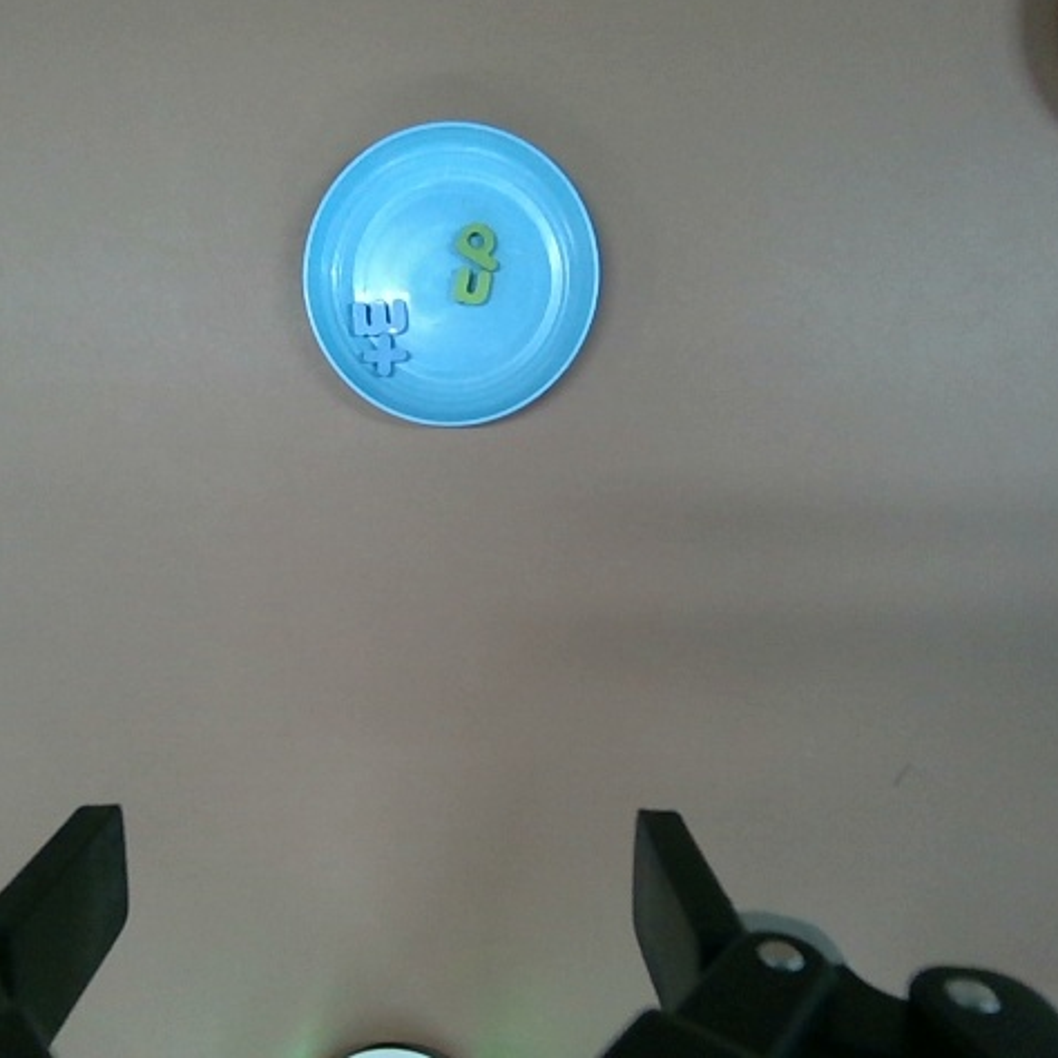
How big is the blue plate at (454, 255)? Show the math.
True size ≈ 20.0 cm
Edge pixels: (451, 123), (451, 425)
Size in the image = 425 - 123 = 302 px
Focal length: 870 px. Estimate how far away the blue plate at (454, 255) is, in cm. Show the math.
Depth = focal length × true size / size in the image = 870 × 20.0 / 302 = 57.6 cm
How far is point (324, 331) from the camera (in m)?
0.596
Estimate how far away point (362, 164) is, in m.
0.577
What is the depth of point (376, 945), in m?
0.696
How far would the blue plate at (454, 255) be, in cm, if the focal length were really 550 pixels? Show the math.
Depth = focal length × true size / size in the image = 550 × 20.0 / 302 = 36.4 cm
